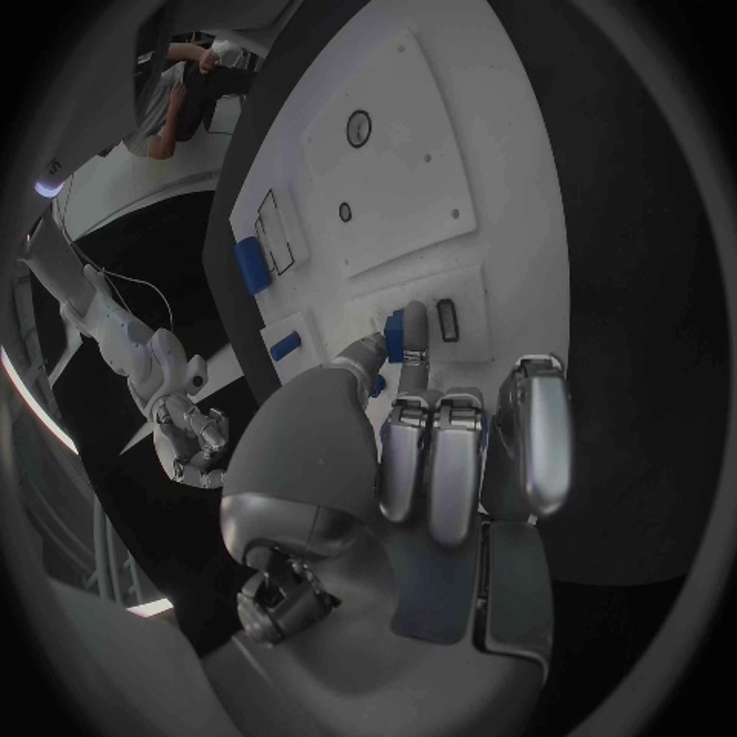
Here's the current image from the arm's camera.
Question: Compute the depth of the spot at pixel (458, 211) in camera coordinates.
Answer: Maybe 9.6 centimetres.

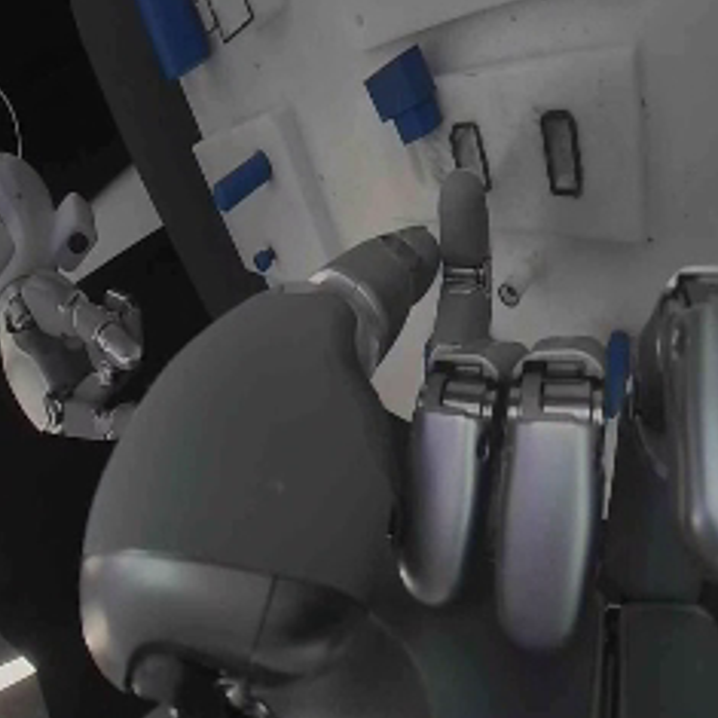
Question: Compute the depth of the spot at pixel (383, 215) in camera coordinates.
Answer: Maybe 20.8 centimetres.

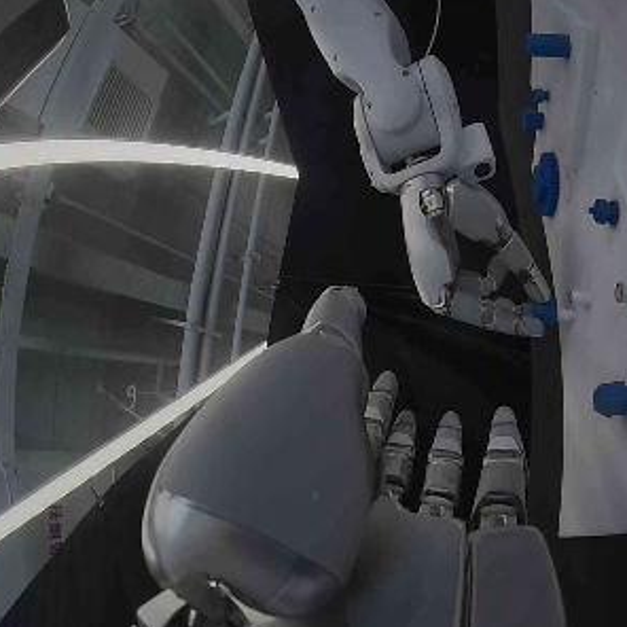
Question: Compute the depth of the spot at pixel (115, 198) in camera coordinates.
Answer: Maybe 200.2 centimetres.

